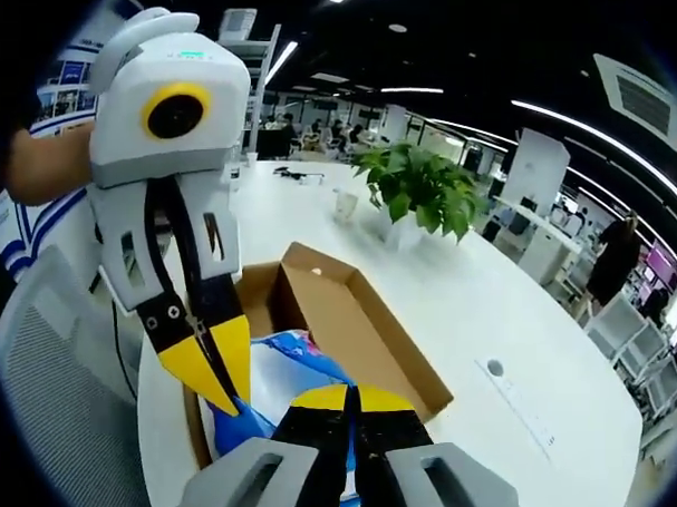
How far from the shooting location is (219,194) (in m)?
0.113

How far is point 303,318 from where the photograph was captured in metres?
0.279

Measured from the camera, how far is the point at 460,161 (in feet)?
16.950

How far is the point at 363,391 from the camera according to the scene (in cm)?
9.5

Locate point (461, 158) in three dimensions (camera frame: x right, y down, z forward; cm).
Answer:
(308.8, -251.3, 513.9)

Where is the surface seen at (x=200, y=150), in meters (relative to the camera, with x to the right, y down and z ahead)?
(-0.062, -0.047, 0.086)

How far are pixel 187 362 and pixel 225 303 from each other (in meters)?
0.034

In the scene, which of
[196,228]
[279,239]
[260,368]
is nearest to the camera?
[196,228]

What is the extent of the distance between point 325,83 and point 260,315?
21.825ft

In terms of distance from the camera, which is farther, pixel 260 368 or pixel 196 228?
pixel 260 368

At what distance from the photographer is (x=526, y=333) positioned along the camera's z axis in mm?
434

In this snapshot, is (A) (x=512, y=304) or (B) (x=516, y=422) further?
(A) (x=512, y=304)

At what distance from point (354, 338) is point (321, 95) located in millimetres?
6845

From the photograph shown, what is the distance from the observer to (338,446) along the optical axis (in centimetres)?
5.2

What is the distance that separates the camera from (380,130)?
5829 mm

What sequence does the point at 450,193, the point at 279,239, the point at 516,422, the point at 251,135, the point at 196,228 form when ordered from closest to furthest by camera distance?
the point at 196,228 < the point at 516,422 < the point at 450,193 < the point at 279,239 < the point at 251,135

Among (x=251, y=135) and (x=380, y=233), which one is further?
(x=251, y=135)

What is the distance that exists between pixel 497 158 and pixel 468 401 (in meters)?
6.233

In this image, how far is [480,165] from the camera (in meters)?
4.917

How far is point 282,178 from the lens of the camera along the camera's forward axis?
112.2 cm

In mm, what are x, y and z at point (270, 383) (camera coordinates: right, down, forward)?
(-40, 73, 116)

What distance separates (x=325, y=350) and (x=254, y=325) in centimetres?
16.2

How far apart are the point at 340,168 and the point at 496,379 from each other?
4.928ft
